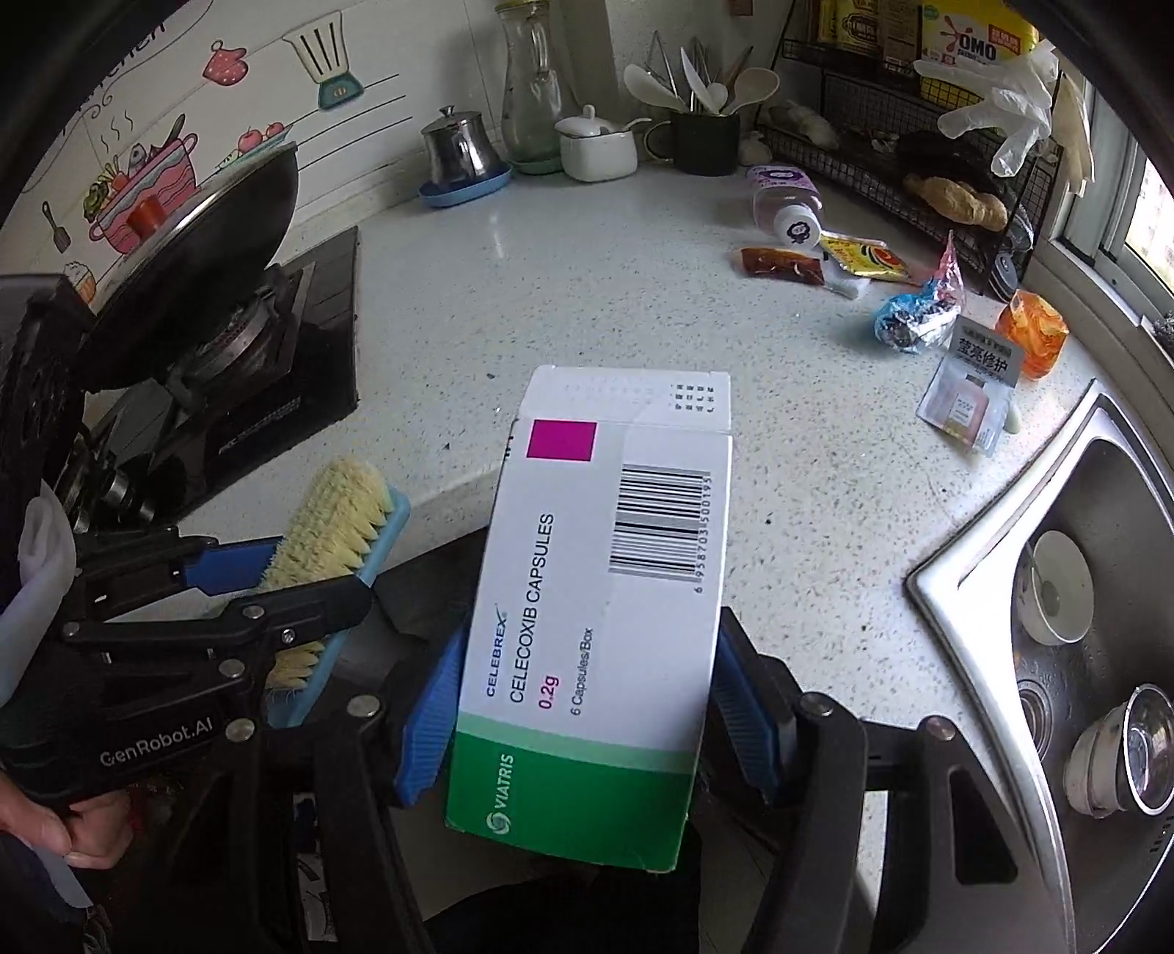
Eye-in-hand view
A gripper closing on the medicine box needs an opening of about 5.5 centimeters.
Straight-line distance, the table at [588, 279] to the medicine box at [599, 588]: 29.8 centimeters.
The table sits 32.0 centimeters from the camera.
